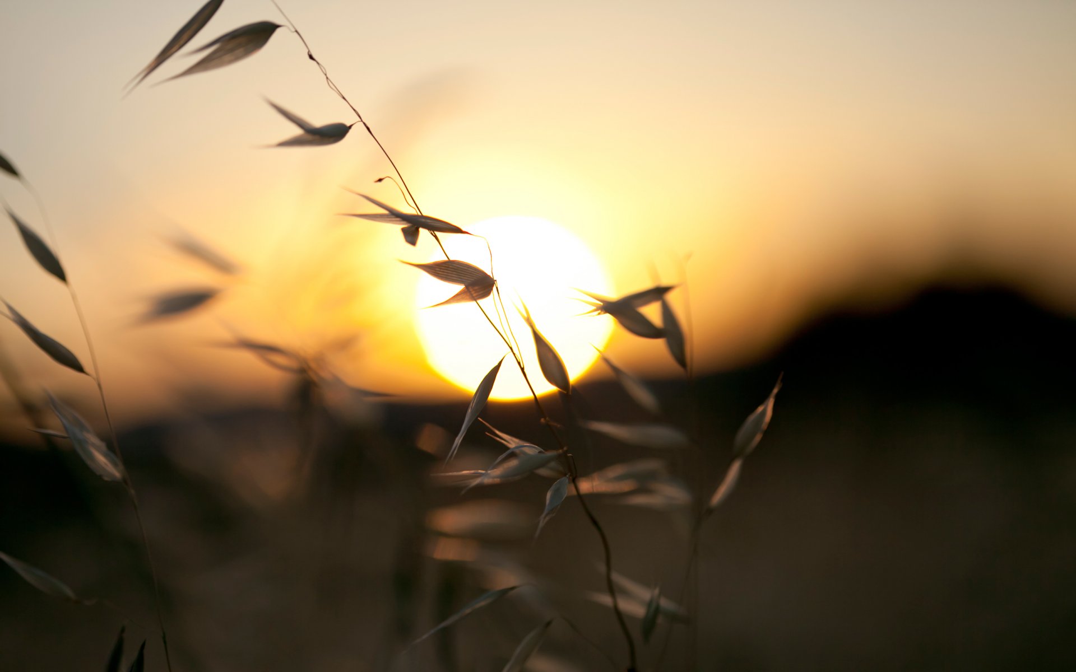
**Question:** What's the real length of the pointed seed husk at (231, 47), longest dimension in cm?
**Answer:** 2.4

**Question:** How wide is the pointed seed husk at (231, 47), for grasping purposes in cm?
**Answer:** 0.6

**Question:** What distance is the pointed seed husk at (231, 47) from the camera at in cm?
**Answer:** 13.7

